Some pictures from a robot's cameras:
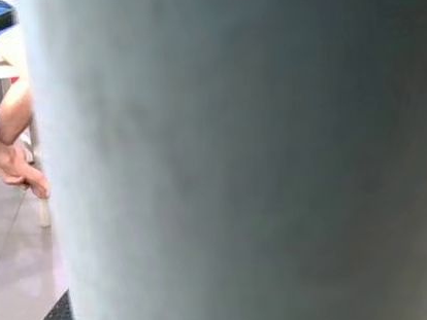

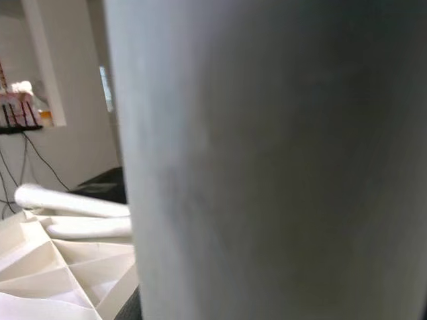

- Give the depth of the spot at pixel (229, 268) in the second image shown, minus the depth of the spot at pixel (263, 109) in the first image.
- 28 millimeters.
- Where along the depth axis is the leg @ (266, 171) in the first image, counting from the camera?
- 66 millimeters.
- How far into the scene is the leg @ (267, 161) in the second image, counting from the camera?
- 76 millimeters.
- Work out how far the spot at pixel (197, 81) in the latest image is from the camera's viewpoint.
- 71 millimeters.
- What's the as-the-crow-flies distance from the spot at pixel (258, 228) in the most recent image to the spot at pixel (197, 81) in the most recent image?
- 45 millimeters.
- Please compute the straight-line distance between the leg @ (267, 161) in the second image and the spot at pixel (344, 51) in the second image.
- 35 millimeters.
